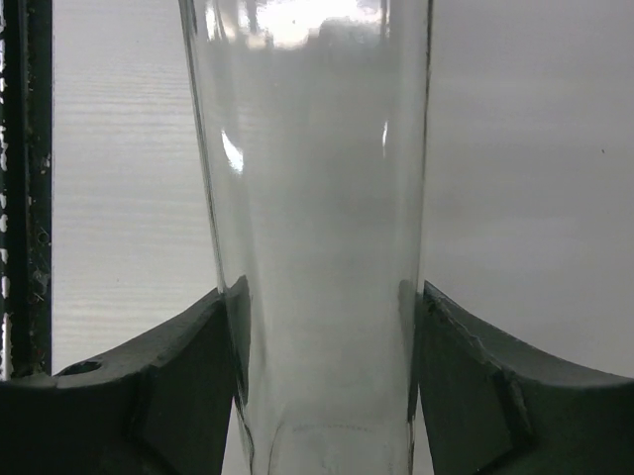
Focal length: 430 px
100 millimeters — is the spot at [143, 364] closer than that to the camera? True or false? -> true
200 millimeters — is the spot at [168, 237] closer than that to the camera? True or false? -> false
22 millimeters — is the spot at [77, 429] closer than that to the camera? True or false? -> false
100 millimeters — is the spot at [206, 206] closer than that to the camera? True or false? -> false
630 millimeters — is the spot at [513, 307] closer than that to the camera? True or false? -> true
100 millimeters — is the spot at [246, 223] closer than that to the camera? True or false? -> false
